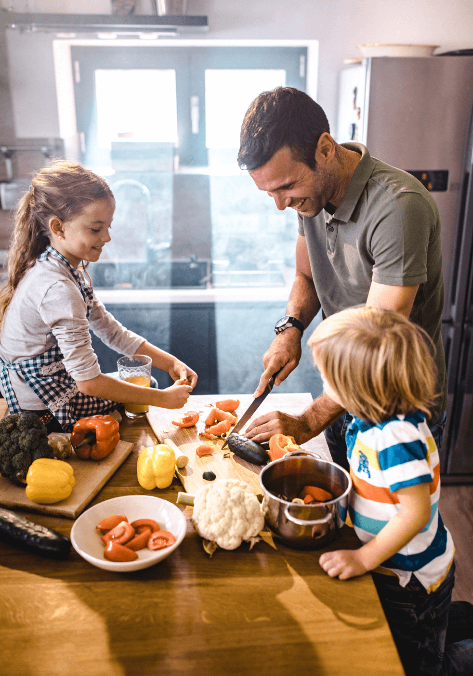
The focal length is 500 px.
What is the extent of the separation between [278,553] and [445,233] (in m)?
2.02

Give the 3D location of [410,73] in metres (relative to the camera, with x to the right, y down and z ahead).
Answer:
(0.80, -1.21, 2.28)

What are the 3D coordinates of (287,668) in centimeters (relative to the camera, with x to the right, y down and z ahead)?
(7, 46, 69)

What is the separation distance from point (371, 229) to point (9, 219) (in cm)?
199

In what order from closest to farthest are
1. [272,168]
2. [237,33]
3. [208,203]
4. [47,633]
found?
[47,633]
[272,168]
[237,33]
[208,203]

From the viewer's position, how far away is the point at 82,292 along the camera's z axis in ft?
4.80

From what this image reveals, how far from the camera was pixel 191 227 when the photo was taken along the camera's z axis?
10.8 feet

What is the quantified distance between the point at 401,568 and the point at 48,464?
0.71 metres

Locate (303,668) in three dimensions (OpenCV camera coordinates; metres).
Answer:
(0.09, 0.46, 0.69)

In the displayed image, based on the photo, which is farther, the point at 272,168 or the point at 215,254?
the point at 215,254

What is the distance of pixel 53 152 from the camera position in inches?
117

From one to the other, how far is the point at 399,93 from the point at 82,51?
187 centimetres

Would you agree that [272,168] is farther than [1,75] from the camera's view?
No

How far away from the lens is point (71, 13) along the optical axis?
223cm

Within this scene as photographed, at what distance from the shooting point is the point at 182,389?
1.38m

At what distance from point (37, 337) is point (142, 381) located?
12.3 inches

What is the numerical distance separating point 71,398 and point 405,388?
3.10ft

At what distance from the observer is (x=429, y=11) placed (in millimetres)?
2713

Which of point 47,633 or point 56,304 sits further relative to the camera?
point 56,304

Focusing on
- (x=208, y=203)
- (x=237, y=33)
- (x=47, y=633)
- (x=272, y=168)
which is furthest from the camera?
(x=208, y=203)

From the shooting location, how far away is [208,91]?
10.0ft

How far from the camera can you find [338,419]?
1.52 meters

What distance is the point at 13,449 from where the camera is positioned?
3.42 ft
